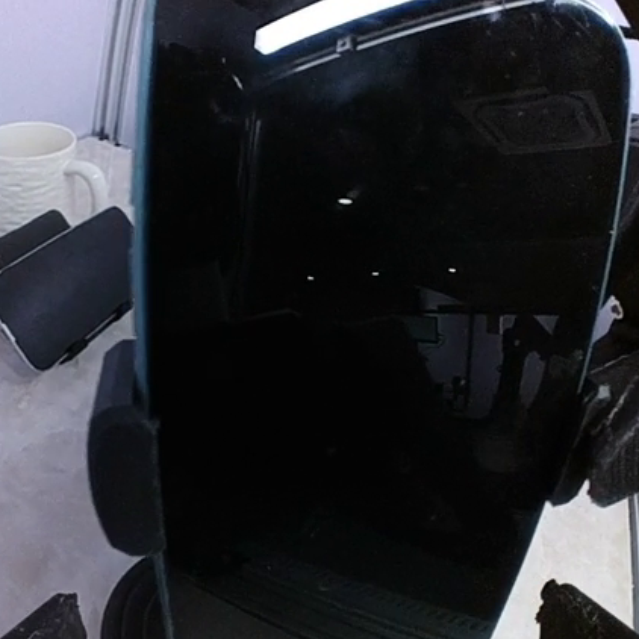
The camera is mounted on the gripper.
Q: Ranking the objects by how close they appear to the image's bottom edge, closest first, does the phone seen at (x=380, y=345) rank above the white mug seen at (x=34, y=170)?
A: yes
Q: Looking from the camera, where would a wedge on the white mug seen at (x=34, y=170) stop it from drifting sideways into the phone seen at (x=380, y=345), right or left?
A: right
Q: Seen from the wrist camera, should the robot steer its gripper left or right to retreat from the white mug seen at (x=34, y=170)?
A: right
